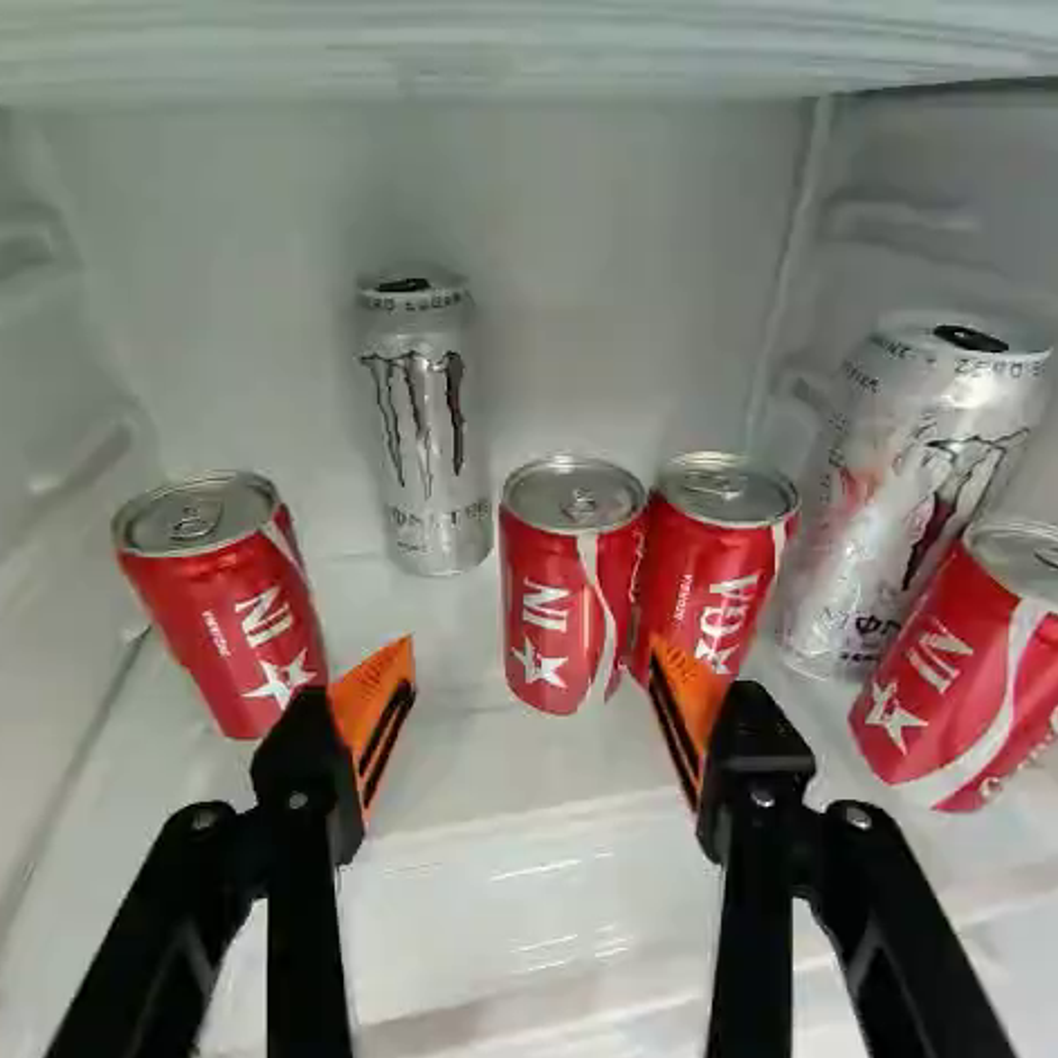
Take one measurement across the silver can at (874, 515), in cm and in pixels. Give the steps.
Actual size ≈ 15.6 cm
Edge pixels: (796, 665), (979, 318)
Size in pixels = √((979 - 796)² + (665 - 318)²) = 392 px
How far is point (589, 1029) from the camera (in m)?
0.16
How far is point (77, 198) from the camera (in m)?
0.23
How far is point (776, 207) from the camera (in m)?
0.29
